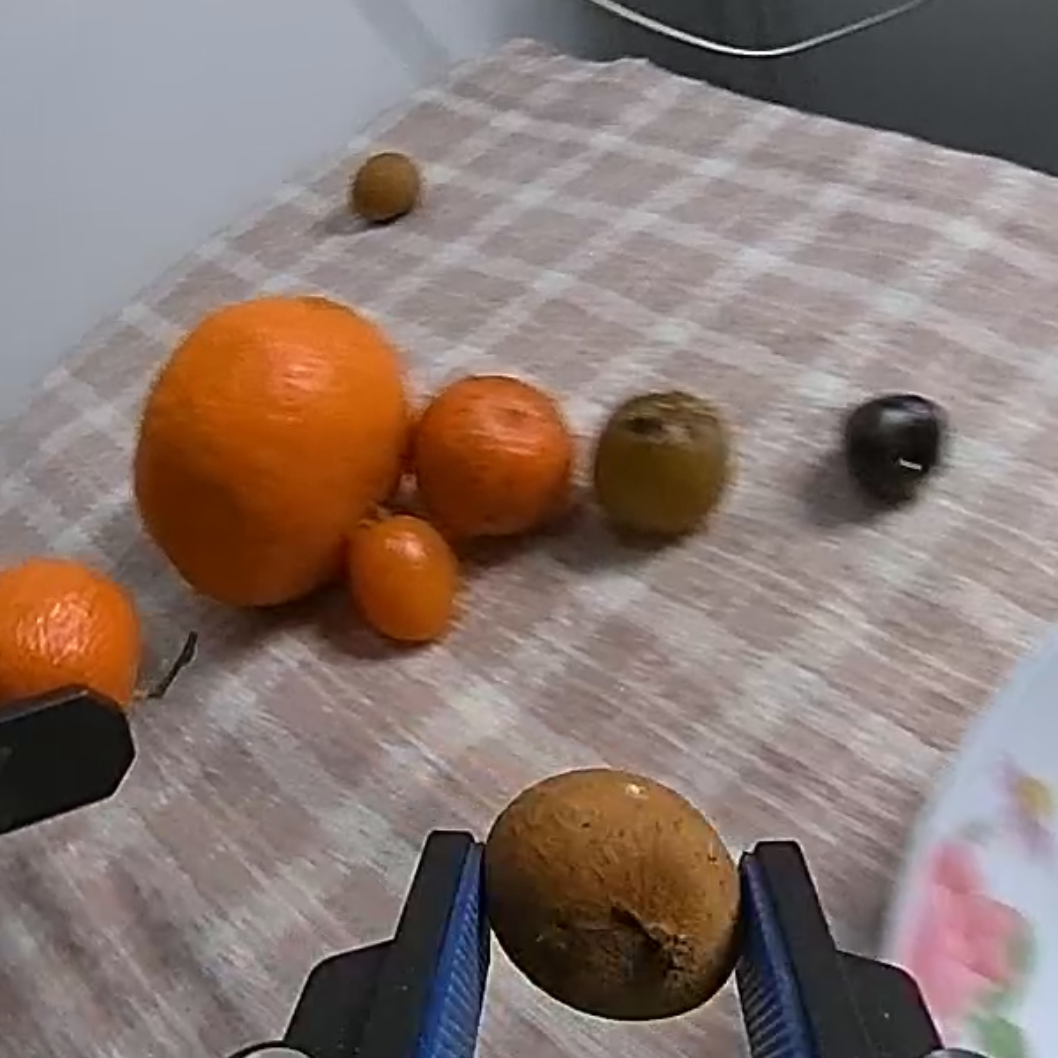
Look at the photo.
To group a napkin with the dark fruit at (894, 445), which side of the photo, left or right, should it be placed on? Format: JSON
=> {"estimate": "right"}
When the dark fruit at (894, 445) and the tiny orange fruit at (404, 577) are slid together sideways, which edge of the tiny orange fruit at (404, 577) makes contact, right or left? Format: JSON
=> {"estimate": "right"}
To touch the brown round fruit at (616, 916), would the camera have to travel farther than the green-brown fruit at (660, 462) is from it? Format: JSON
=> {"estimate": "no"}
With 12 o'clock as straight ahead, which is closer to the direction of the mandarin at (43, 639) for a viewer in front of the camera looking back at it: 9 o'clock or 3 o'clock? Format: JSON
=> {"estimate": "3 o'clock"}
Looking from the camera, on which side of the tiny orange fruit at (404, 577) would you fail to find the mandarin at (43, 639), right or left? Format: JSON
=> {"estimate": "right"}
